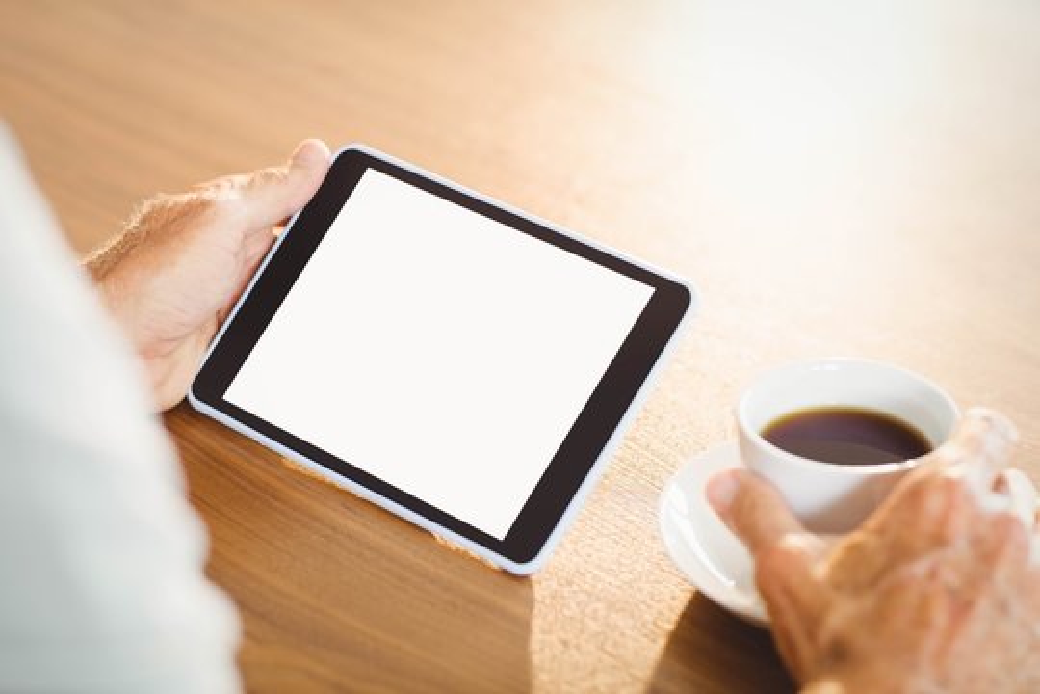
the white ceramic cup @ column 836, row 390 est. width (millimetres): 85
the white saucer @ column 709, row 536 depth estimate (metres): 0.865
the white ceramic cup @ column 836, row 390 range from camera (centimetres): 84.7
